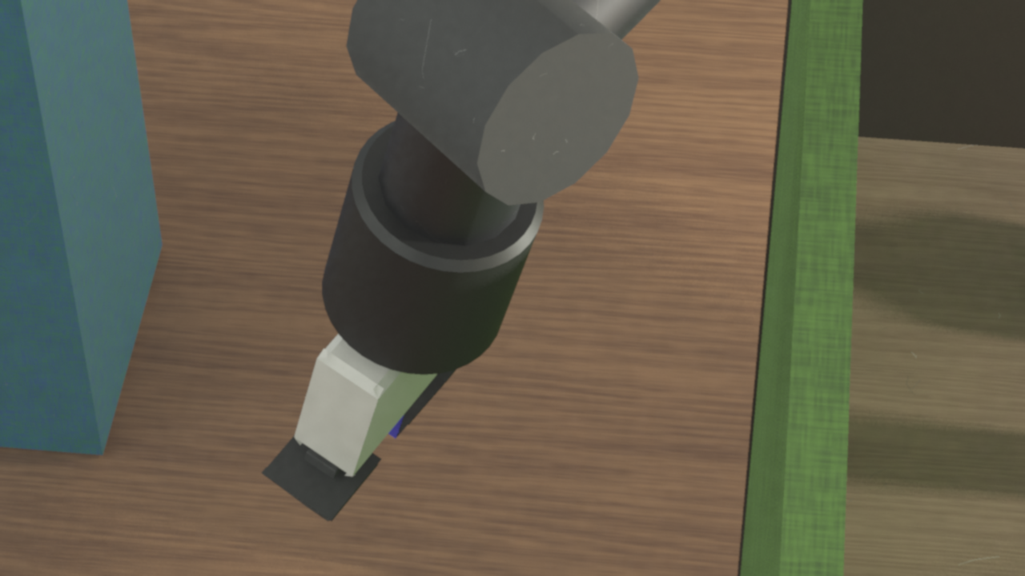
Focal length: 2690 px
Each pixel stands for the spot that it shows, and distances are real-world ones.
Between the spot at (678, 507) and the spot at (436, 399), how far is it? The distance is about 0.8 ft.
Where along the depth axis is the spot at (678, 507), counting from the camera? Roughly 7.8 ft from the viewpoint.
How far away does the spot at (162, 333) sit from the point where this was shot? 8.2 ft from the camera.
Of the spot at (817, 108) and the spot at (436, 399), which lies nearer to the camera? Pretty sure it's the spot at (817, 108).
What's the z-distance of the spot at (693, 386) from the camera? It's about 8.1 ft away.
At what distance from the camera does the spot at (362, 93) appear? The camera is 9.0 ft from the spot at (362, 93).
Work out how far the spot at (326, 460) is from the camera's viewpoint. Around 3.4 ft.
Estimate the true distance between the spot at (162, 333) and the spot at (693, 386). About 1.6 ft, straight-line.
